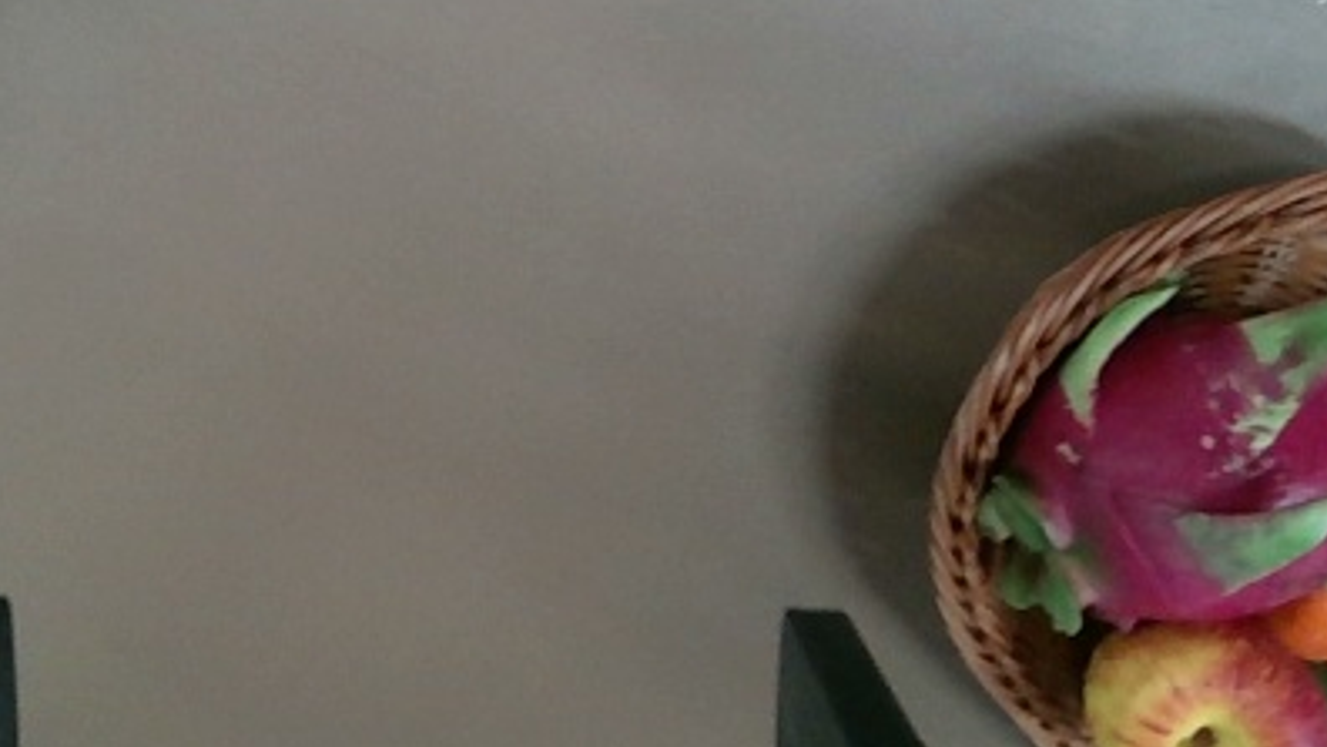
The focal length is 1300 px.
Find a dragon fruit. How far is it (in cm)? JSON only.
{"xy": [1201, 470], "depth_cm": 39.1}
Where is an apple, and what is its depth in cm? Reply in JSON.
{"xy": [1211, 715], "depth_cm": 41.4}
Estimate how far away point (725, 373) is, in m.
0.501
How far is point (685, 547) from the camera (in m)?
0.526
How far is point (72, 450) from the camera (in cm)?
52.2
